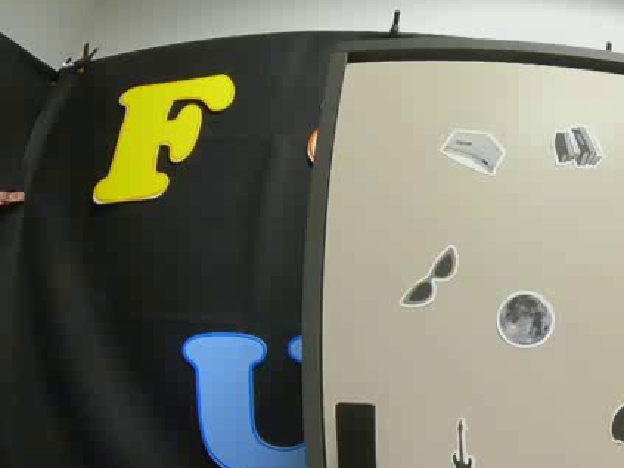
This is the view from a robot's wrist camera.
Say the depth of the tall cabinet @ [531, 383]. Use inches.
12.4 inches
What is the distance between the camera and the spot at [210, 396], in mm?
845 millimeters
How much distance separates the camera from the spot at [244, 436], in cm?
80.9 centimeters
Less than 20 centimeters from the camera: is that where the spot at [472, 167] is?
no
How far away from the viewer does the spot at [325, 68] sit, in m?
1.002 meters
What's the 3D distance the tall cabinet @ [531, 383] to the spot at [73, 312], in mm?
925 millimeters
